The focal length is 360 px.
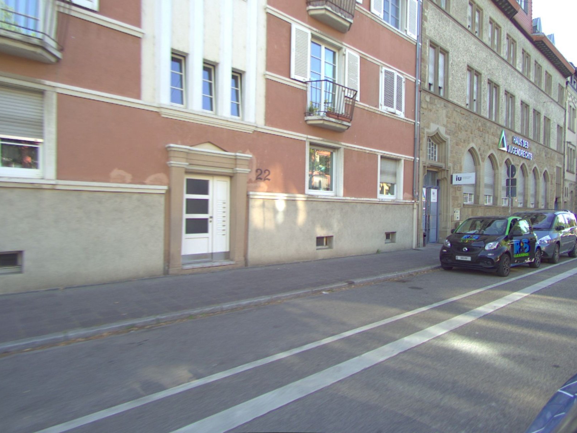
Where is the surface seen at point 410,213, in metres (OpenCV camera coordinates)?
(4.84, -0.11, 14.34)

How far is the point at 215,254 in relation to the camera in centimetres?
883

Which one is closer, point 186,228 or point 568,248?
point 186,228

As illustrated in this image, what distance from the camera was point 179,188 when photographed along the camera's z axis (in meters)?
7.84

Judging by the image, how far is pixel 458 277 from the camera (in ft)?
28.7

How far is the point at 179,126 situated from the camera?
7926 millimetres

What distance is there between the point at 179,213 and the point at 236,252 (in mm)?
1817

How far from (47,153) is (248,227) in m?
4.59

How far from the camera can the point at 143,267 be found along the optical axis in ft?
24.4

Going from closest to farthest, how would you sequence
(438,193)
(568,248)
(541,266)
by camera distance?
(541,266) < (568,248) < (438,193)

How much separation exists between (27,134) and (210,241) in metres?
4.22

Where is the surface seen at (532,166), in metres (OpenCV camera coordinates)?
(16.60, -3.24, 24.62)

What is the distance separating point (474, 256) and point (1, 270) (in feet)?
34.0

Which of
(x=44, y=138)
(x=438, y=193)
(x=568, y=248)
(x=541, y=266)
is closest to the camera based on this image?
(x=44, y=138)

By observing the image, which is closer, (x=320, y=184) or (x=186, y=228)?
(x=186, y=228)

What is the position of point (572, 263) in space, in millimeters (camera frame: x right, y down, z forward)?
(8792, 1404, 11259)

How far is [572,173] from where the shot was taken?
31.8 meters

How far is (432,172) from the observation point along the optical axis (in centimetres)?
1635

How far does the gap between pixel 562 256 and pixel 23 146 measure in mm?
15296

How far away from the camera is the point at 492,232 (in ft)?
31.8

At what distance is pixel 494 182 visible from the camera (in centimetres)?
2094

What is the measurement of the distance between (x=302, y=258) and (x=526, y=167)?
21357 millimetres

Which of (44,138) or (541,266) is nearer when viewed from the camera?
(44,138)
